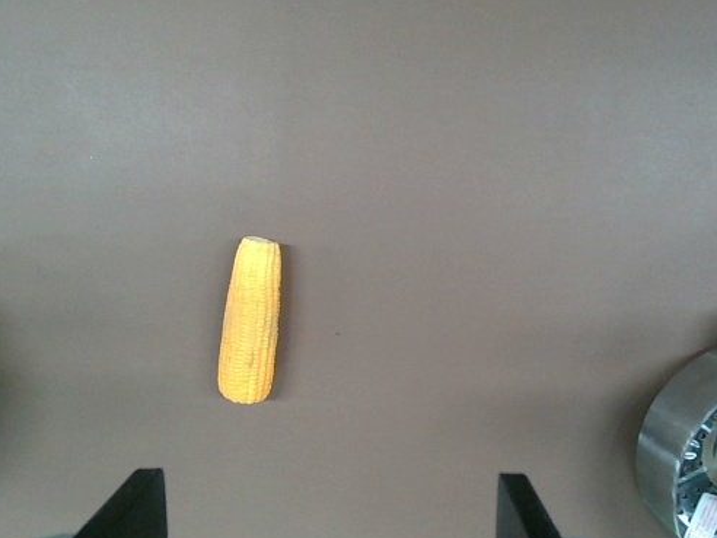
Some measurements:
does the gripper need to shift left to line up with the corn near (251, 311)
yes
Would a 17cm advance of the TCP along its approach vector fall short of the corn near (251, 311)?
yes
